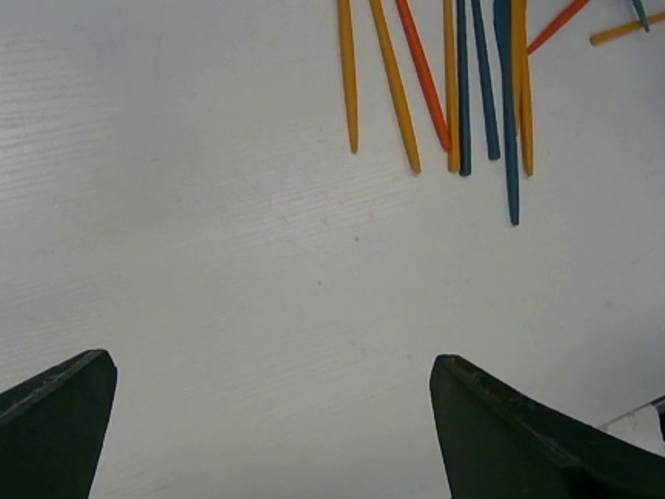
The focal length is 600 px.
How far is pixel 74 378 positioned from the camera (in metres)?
0.12

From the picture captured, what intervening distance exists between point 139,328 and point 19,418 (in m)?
0.25

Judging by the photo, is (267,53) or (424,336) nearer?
(267,53)

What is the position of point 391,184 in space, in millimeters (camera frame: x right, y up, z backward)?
(39, 44, -414)

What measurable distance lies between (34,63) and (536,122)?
1.149 ft

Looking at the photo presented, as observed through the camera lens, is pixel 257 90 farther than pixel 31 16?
Yes

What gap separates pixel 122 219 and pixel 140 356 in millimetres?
78

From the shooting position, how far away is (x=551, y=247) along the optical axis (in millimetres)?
472

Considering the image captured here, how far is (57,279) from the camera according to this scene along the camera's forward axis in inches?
12.49

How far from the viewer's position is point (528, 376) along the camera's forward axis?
0.45m

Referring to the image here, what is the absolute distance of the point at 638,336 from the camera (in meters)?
0.51

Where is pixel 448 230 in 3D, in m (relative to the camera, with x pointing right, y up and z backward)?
(0.081, 0.013, -0.432)

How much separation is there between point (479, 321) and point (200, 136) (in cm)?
23.2

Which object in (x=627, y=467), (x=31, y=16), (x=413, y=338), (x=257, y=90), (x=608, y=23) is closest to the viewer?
(x=627, y=467)

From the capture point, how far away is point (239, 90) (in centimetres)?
37.2

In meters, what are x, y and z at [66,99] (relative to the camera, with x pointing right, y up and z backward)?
(-0.146, 0.082, -0.327)

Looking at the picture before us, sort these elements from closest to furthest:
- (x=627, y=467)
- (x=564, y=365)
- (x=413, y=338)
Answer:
1. (x=627, y=467)
2. (x=413, y=338)
3. (x=564, y=365)

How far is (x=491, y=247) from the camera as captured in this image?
1.466ft

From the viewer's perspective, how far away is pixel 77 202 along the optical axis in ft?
1.07

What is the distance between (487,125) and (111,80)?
26.2 cm

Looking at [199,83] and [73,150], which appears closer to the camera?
[73,150]

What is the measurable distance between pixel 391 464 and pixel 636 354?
9.58 inches

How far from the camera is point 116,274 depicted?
0.33 meters
